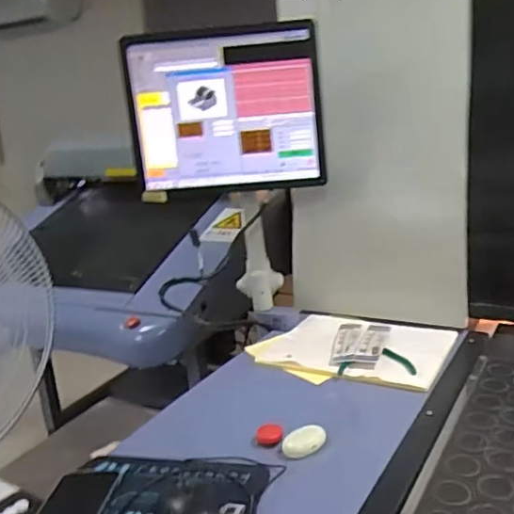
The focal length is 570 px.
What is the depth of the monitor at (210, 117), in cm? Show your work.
Endpoints: (128, 105), (320, 105)
Real size: about 36.8 cm
Size in pixels = 320 - 128 = 192 px
Depth = focal length * real size / size in pixels = 570 * 36.8 / 192 = 109.2 cm
